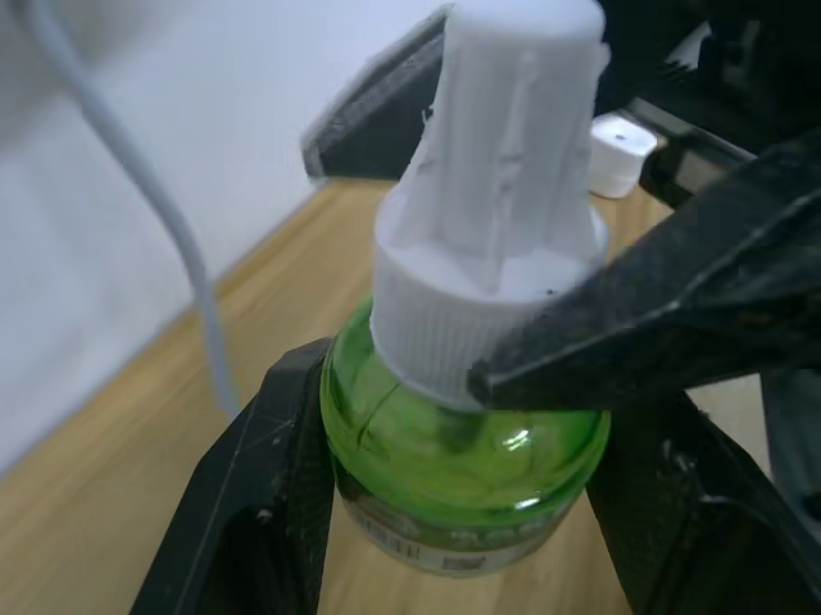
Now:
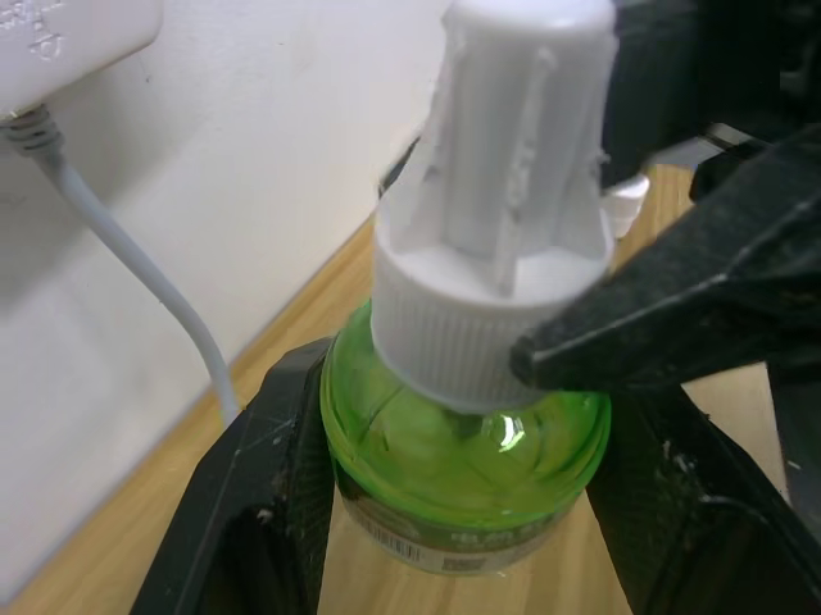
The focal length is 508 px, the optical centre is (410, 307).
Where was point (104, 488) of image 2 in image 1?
[65, 406]
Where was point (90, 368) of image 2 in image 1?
[51, 266]
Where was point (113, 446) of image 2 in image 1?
[76, 360]
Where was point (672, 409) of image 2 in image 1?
on the gripper
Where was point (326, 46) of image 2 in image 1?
out of view
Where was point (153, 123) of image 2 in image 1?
out of view
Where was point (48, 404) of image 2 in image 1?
out of view
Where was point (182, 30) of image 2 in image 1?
out of view
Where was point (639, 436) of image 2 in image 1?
on the gripper
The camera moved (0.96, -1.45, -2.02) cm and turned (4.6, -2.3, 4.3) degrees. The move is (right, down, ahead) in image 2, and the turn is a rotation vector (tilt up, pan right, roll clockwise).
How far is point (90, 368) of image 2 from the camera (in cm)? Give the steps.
In image 1: (51, 266)
Lens distortion: small
With the camera's turn undone = (51, 266) rotated by (-4.6, 2.3, -4.3) degrees = (81, 333)
Parallax in y = 333 - 368 = -35 px
Pixels from centre = 333 - 307 = 26 px
Depth = (focal length · move down - pixels from centre · move ahead) / parallax = (508 · (-1.45) - 26 · (-2.02)) / (-35) = (-736.6 - (-52.52)) / (-35) = -684.08 / (-35) = 19.5 cm
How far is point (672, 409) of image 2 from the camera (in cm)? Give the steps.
In image 1: it moves with the camera, so can't triangulate
Estimated depth ≈ 6.5 cm
